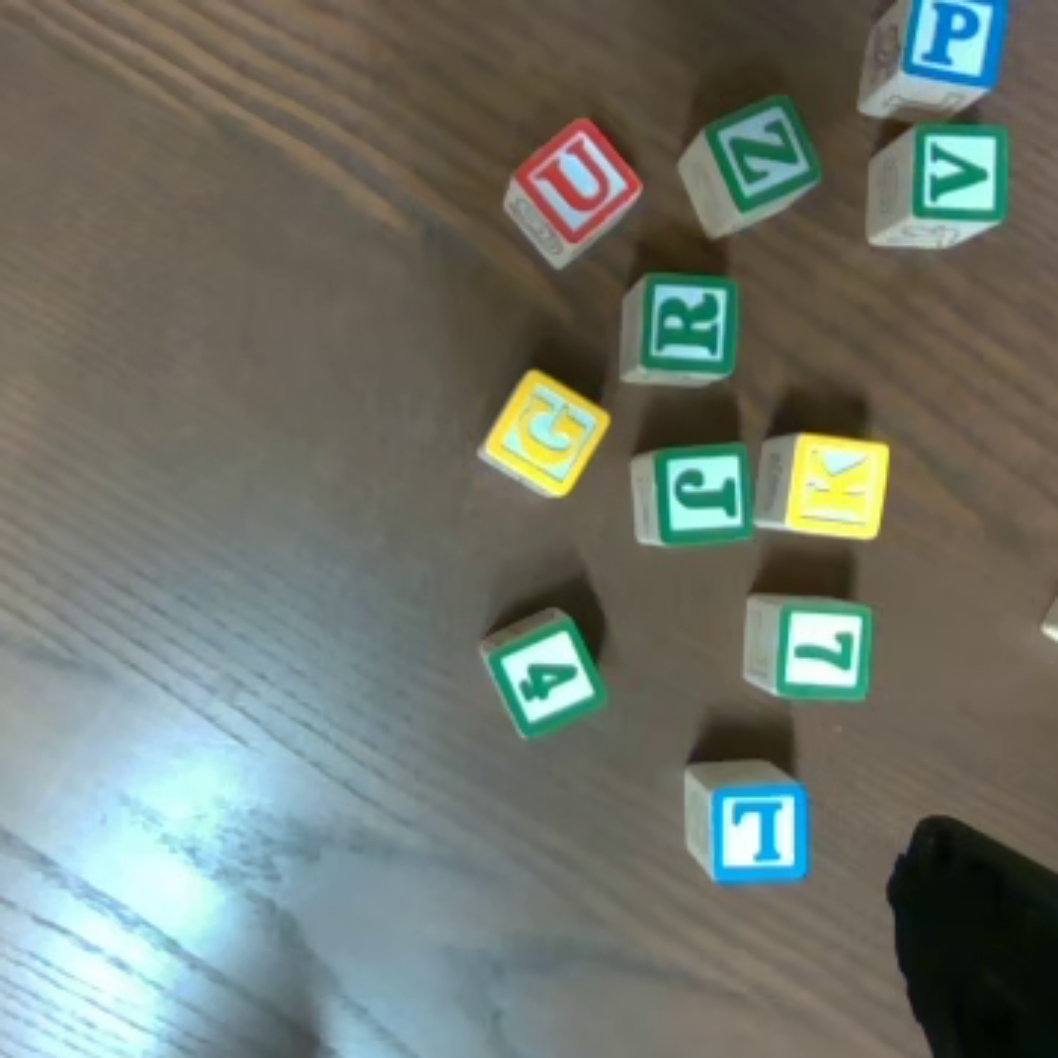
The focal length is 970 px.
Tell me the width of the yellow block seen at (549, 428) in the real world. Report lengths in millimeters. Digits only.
29
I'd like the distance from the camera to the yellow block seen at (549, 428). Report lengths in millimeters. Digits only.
299
